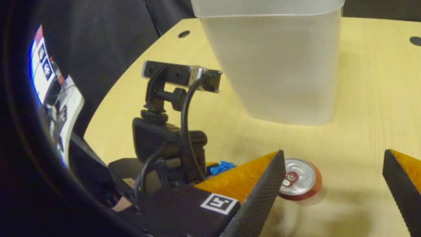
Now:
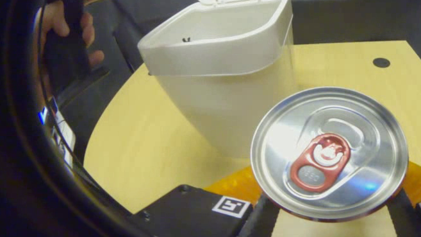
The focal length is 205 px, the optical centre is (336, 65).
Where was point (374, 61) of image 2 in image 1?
[411, 39]
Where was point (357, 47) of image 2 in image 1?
[396, 25]
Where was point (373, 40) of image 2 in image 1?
[411, 20]
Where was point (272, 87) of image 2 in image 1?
[326, 35]
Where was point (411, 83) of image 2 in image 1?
out of view
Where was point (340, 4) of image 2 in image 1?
out of view
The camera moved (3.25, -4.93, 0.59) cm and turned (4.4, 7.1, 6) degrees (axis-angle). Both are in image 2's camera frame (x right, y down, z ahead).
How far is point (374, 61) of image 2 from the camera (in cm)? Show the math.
Match in image 1: (411, 39)
Lens distortion: too large to triangulate
Depth ≈ 63.4 cm
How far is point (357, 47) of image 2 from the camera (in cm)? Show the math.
Match in image 1: (396, 25)
Lens distortion: too large to triangulate
Depth ≈ 70.7 cm
